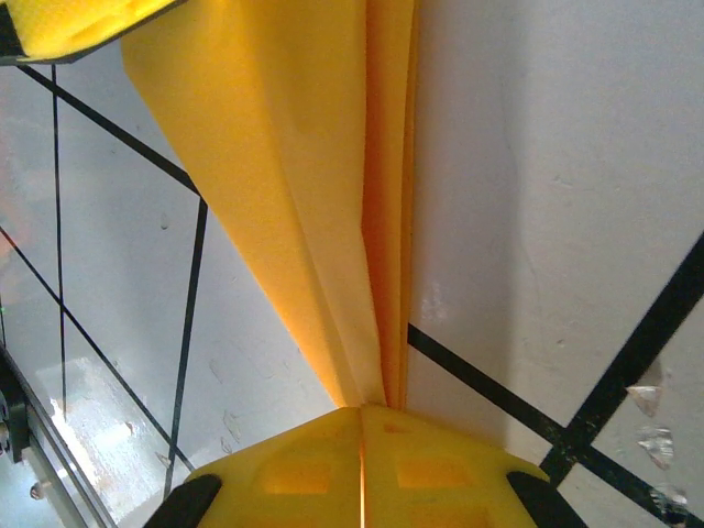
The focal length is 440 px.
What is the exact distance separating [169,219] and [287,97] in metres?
0.064

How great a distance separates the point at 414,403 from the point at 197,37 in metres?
0.094

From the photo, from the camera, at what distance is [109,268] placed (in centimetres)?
16.5

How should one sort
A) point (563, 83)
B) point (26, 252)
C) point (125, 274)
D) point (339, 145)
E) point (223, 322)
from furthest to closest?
point (26, 252), point (125, 274), point (223, 322), point (339, 145), point (563, 83)

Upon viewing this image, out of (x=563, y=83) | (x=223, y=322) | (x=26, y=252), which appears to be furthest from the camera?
(x=26, y=252)

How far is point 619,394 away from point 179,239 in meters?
0.115

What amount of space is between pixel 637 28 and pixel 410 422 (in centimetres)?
6.8

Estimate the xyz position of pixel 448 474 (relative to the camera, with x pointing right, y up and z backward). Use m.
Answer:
(0.015, -0.033, -0.069)

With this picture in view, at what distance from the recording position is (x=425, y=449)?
7.1 cm

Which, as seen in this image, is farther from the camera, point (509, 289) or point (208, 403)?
point (208, 403)

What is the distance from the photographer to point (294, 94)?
84mm

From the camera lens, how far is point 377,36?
0.072m

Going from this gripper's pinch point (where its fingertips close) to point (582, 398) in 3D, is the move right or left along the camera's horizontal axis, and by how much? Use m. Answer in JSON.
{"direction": "right", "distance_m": 0.033}

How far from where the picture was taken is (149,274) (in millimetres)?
145

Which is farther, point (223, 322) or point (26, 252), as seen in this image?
point (26, 252)

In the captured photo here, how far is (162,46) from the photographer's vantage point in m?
0.108

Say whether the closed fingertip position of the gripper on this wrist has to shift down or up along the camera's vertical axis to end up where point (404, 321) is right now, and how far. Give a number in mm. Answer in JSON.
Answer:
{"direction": "up", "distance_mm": 24}

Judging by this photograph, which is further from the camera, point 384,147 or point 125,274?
point 125,274

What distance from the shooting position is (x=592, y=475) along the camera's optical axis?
0.220 feet

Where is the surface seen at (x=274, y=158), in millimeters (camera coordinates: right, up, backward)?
(-16, 23, -92)

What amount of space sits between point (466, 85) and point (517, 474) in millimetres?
59

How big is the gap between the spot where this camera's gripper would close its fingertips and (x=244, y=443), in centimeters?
5.2

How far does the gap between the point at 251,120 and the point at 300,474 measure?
0.071 meters

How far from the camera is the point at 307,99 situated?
8.3cm

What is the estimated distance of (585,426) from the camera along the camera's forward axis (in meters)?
0.066

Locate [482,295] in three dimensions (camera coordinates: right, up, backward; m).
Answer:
(0.022, -0.004, -0.073)

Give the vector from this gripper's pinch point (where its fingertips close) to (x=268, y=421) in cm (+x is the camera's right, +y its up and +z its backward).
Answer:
(-2.5, -0.7, -2.5)
